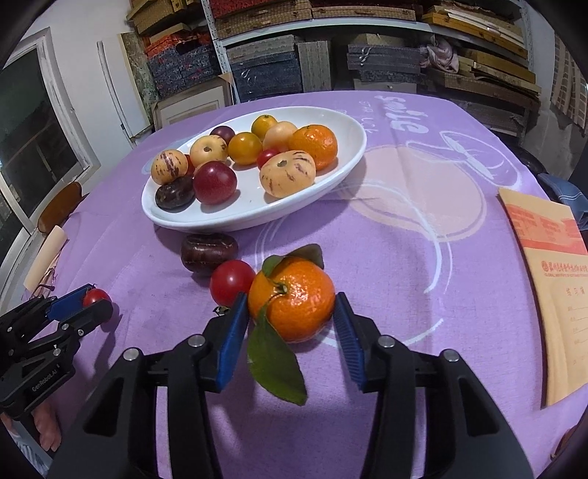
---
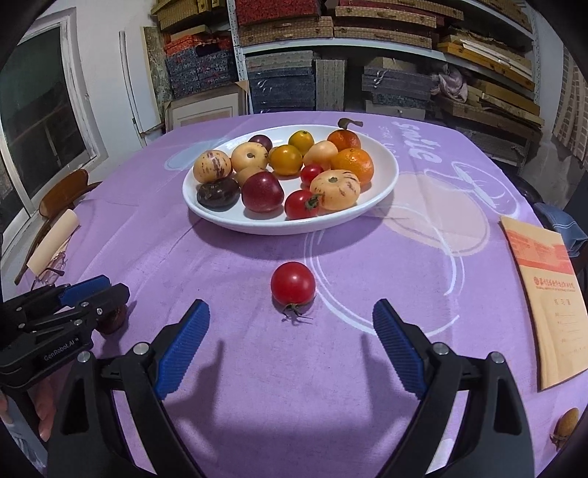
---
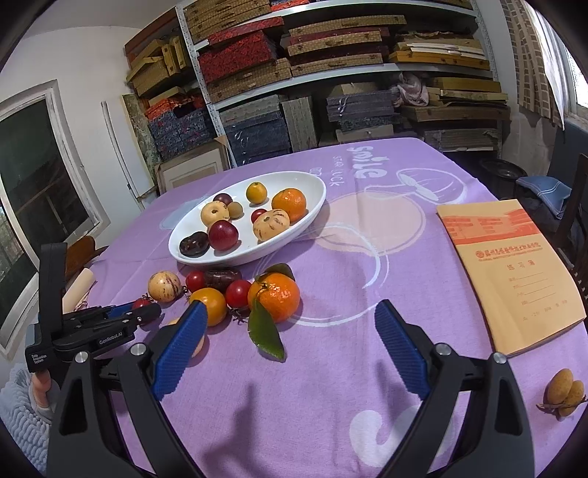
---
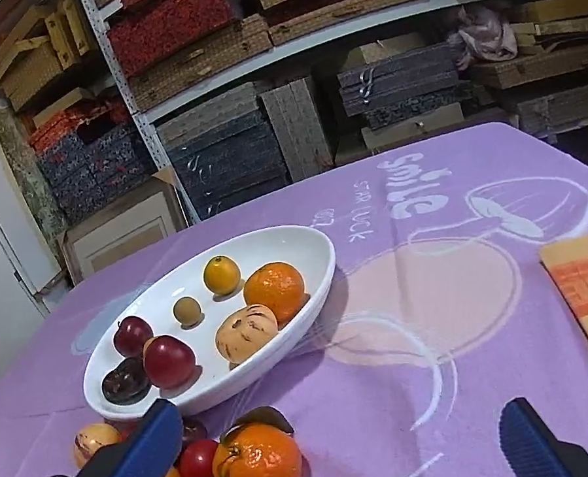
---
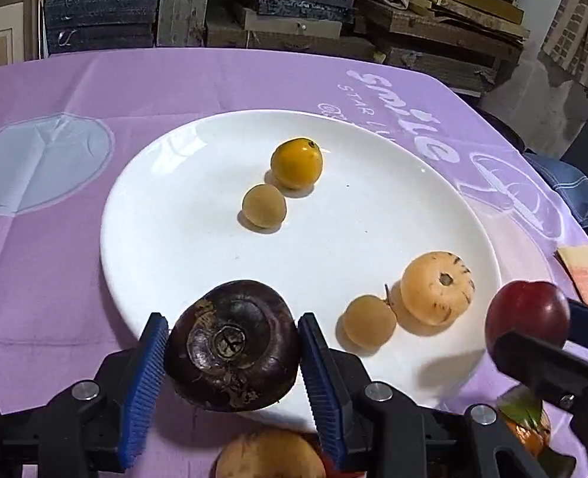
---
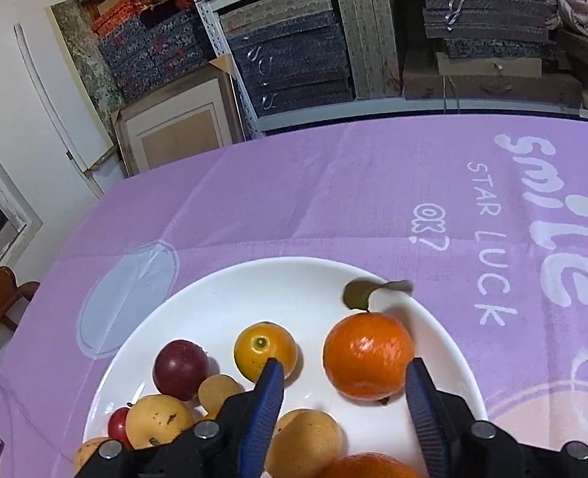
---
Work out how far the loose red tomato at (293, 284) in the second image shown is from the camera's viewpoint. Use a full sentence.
The scene depth at the loose red tomato at (293, 284) in the second image shown is 0.144 meters.

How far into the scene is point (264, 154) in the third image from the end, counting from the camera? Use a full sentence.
Point (264, 154) in the third image from the end lies at roughly 1.423 meters from the camera.

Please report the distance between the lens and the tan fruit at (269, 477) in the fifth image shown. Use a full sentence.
The tan fruit at (269, 477) in the fifth image shown lies at roughly 0.113 meters from the camera.

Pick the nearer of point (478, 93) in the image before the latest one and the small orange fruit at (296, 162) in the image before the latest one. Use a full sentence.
Between point (478, 93) in the image before the latest one and the small orange fruit at (296, 162) in the image before the latest one, the one more in the foreground is the small orange fruit at (296, 162) in the image before the latest one.

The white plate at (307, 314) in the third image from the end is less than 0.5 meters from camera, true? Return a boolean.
true

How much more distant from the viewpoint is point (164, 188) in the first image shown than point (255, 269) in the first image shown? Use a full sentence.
Along the optical axis, point (164, 188) in the first image shown is offset behind point (255, 269) in the first image shown by 0.047 meters.

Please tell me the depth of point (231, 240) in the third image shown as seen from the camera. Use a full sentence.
Along the camera's viewing axis, point (231, 240) in the third image shown is 0.288 meters out.

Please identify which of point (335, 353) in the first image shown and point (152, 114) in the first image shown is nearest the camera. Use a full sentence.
Of point (335, 353) in the first image shown and point (152, 114) in the first image shown, the camera is closer to point (335, 353) in the first image shown.

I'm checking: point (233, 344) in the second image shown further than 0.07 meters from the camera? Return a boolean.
true

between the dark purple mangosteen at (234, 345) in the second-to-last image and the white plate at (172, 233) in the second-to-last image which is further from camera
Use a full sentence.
In terms of distance to the camera, between the dark purple mangosteen at (234, 345) in the second-to-last image and the white plate at (172, 233) in the second-to-last image the larger belongs to the white plate.

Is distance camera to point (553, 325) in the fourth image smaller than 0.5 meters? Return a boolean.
true

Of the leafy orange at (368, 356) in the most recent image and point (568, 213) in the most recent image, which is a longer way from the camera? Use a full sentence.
Of the leafy orange at (368, 356) in the most recent image and point (568, 213) in the most recent image, the more distant from the viewpoint is point (568, 213) in the most recent image.

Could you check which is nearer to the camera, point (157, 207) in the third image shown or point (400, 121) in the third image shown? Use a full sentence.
Of point (157, 207) in the third image shown and point (400, 121) in the third image shown, the shallower in depth is point (157, 207) in the third image shown.

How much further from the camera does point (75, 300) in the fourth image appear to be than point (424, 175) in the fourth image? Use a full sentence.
The difference in camera distance, point (75, 300) in the fourth image minus point (424, 175) in the fourth image, is 0.219 meters.

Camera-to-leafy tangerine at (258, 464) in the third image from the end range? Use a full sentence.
From the lens, the leafy tangerine at (258, 464) in the third image from the end is about 0.166 meters away.

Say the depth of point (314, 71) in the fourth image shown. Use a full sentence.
The distance between the camera and point (314, 71) in the fourth image shown comes out to 1.415 meters.

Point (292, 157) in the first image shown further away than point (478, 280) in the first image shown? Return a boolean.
true

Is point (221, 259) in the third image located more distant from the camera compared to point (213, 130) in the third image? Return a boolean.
false

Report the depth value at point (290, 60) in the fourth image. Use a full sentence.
Looking through the camera, point (290, 60) in the fourth image is about 1.393 meters away.

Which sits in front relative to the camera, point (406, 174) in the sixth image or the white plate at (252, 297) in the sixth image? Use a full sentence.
For point (406, 174) in the sixth image versus the white plate at (252, 297) in the sixth image, closer to the camera is the white plate at (252, 297) in the sixth image.

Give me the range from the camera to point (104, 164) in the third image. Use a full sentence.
In camera coordinates, point (104, 164) in the third image has a depth of 1.067 meters.

